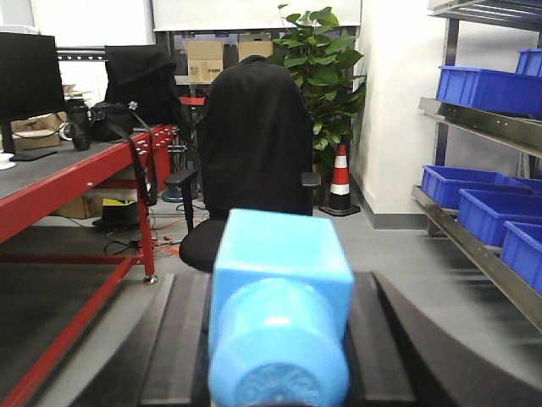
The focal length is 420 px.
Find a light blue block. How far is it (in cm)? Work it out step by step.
Location: (279, 280)
Endpoints: (210, 307), (349, 313)
Size in the image = √((349 − 210)² + (313 − 307)²) = 139 px
Actual size ≈ 2.8 cm
Depth = focal length × actual size / size in the image = 420 × 2.8 / 139 = 8.5 cm
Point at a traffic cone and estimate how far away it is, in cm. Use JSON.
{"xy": [340, 180], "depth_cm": 301.8}
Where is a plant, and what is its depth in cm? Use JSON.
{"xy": [326, 59], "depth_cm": 272.3}
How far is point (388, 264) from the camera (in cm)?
239.3
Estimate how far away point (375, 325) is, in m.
0.091
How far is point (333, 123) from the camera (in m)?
2.991
